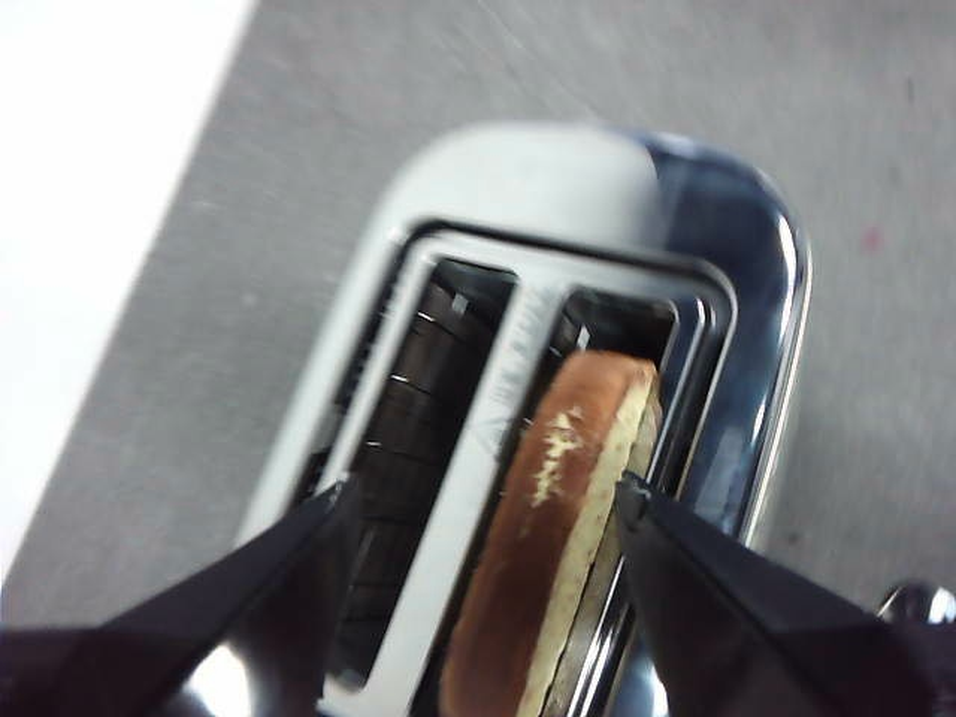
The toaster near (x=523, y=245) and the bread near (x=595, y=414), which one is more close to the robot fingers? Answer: The bread, it's closer.
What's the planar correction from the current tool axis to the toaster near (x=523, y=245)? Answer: It's 1.2 cm to the right and 2.8 cm up.
